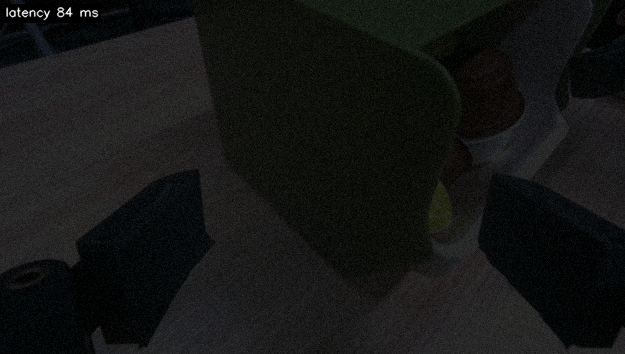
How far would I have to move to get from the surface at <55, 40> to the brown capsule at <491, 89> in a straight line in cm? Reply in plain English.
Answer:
Close to 214.7 cm.
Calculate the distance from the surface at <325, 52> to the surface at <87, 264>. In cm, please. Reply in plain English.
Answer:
Best guess: 8.4 cm.
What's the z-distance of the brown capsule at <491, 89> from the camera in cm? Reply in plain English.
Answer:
That's 15.5 cm.
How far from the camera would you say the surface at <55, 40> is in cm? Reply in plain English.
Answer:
163.2 cm from the camera.
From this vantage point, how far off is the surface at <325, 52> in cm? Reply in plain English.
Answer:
The depth is 10.1 cm.
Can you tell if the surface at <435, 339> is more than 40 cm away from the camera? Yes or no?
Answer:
No.
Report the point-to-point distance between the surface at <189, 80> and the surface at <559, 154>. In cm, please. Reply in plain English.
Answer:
They're about 32.1 cm apart.
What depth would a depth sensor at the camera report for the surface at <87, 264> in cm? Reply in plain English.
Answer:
The camera is 6.2 cm from the surface at <87, 264>.
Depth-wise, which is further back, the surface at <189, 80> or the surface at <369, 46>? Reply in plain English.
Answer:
Probably the surface at <189, 80>.
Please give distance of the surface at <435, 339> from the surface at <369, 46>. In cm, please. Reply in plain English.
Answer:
Approximately 14.2 cm.
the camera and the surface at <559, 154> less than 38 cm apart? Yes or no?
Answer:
Yes.
